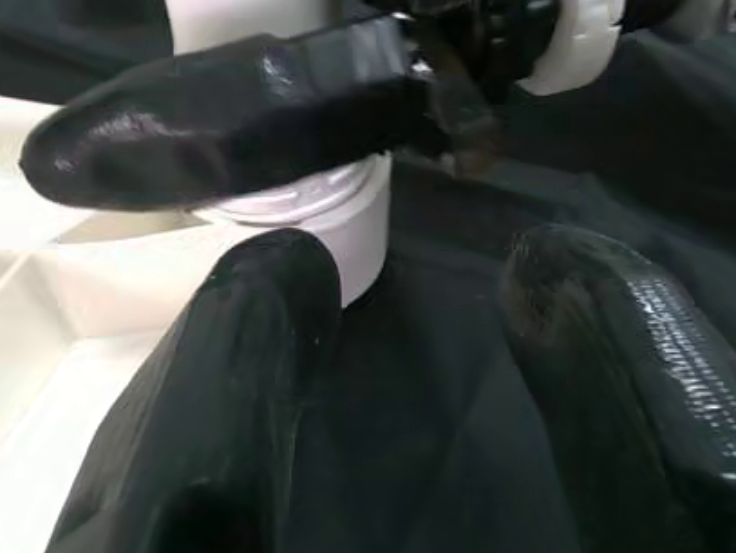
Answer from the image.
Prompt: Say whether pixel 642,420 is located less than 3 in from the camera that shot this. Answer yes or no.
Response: yes

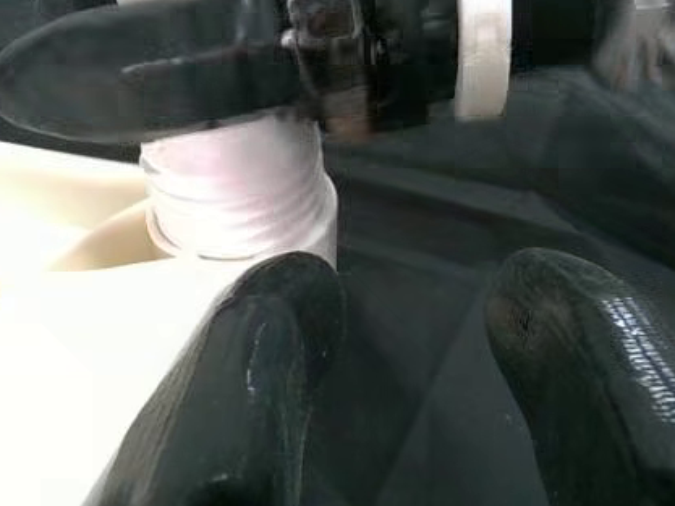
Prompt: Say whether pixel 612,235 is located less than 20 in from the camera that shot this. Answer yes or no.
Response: yes

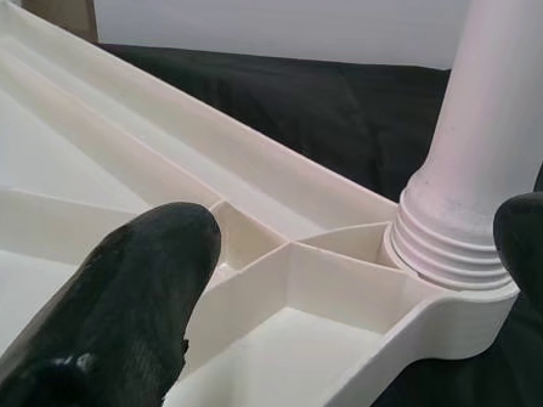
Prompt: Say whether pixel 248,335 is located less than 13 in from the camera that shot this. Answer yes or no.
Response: yes

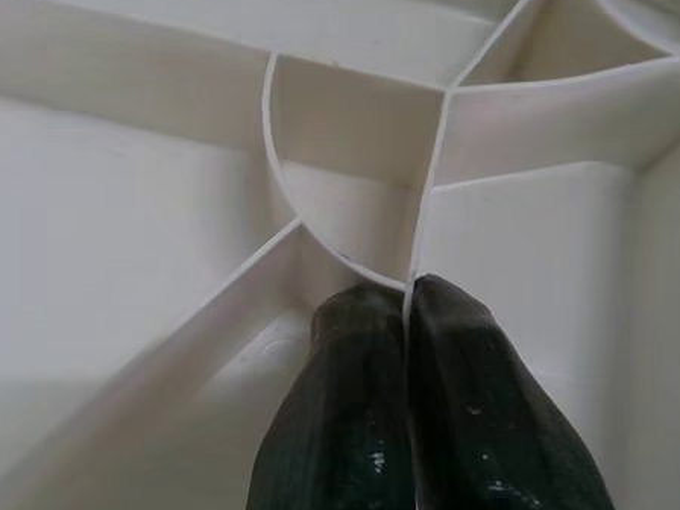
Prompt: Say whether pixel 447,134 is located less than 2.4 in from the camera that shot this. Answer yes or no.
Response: no

